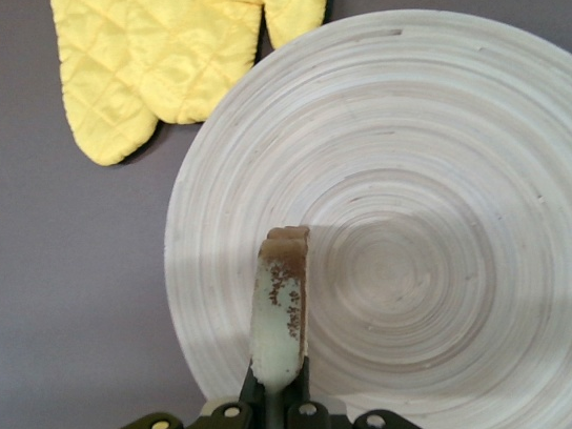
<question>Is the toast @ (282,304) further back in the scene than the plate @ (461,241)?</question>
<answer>nope</answer>
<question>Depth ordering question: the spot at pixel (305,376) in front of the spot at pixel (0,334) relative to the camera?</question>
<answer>yep</answer>
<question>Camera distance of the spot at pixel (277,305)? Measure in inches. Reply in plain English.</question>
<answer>In camera coordinates, the spot at pixel (277,305) has a depth of 5.3 inches.</answer>
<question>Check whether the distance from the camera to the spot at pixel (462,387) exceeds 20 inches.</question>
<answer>nope</answer>
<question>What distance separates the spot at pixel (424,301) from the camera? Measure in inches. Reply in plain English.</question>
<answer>The distance from the camera to the spot at pixel (424,301) is 10.0 inches.</answer>
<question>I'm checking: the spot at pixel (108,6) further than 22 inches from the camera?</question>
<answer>nope</answer>
